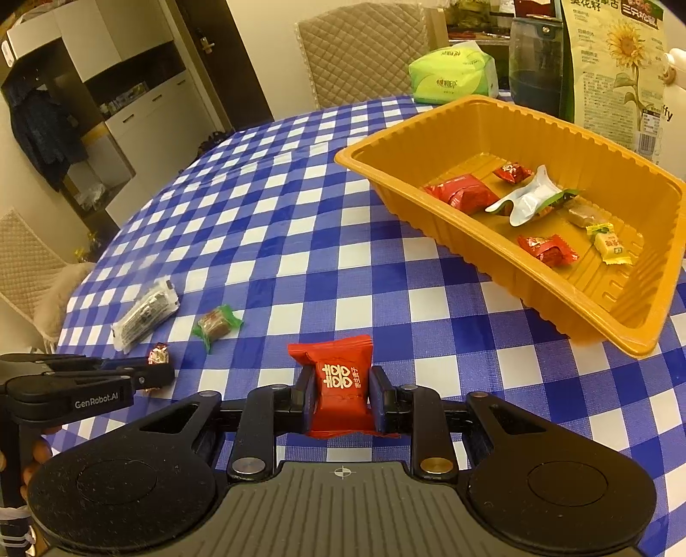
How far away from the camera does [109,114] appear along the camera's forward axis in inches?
64.28

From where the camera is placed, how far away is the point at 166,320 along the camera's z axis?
289 millimetres

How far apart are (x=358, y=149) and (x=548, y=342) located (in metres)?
0.218

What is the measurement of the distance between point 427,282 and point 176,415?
0.200m

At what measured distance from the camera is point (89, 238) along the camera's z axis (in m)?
1.739

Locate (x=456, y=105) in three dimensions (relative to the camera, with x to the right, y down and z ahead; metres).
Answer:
(0.127, -0.209, 0.292)

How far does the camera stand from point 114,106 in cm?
171.6

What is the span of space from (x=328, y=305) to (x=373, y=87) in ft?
3.248

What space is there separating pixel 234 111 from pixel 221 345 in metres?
3.289

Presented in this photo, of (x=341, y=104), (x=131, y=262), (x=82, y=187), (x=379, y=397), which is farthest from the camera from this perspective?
(x=82, y=187)

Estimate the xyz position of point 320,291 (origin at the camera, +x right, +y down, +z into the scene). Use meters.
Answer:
(-0.016, -0.004, 0.258)

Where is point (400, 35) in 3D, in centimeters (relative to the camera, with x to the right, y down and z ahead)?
(19.0, -83.3, 76.4)

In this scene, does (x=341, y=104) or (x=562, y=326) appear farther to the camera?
(x=341, y=104)

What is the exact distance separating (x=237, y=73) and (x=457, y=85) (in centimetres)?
293.8

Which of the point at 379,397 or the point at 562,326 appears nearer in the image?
the point at 379,397

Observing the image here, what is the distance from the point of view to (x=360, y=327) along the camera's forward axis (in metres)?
0.229

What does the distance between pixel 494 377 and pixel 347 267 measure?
0.145 metres

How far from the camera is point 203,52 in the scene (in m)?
2.196

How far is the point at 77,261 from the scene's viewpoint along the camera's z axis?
163.2 cm

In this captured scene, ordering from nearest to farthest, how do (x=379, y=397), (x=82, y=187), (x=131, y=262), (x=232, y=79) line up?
(x=379, y=397), (x=131, y=262), (x=82, y=187), (x=232, y=79)

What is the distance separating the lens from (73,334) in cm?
33.0

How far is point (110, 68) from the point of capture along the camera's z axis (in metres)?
1.394

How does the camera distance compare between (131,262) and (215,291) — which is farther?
(131,262)
